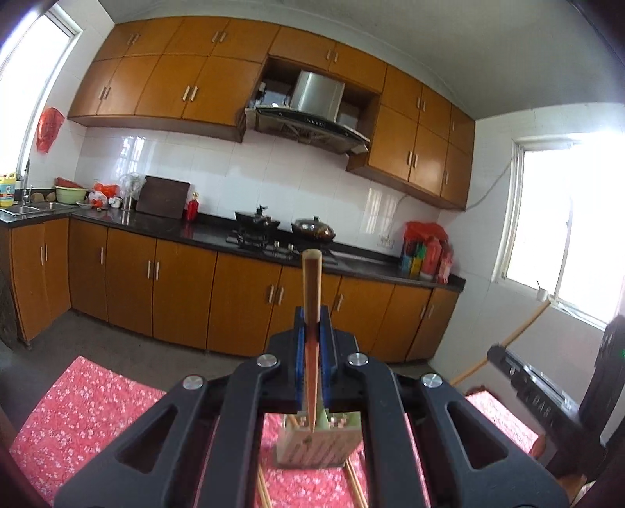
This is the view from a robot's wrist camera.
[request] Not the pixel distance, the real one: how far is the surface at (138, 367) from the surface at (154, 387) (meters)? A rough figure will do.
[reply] Measured in 3D, the distance from the surface at (138, 367) to the surface at (154, 387) is 0.19 meters.
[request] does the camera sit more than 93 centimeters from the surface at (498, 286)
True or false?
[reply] True.
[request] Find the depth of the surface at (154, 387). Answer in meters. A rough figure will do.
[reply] The depth of the surface at (154, 387) is 0.96 meters.
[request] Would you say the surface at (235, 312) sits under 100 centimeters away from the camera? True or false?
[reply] False.
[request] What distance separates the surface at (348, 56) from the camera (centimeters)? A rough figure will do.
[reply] The range from the camera to the surface at (348, 56) is 138 centimeters.
